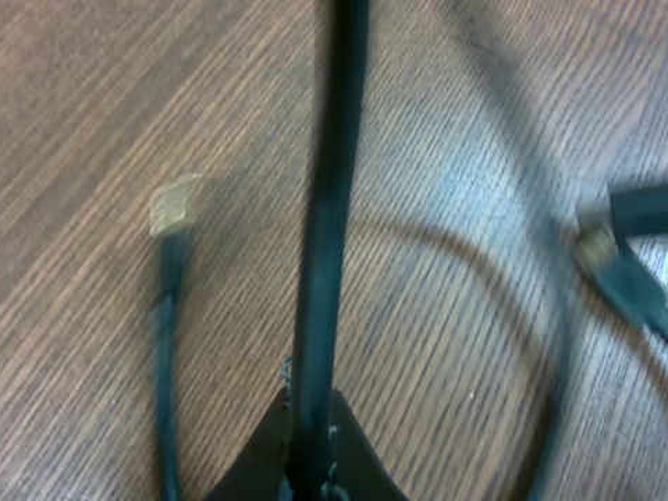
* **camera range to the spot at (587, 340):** 14.2 cm.
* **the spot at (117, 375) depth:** 12.3 cm.
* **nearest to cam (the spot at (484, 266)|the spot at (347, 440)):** The spot at (347, 440).
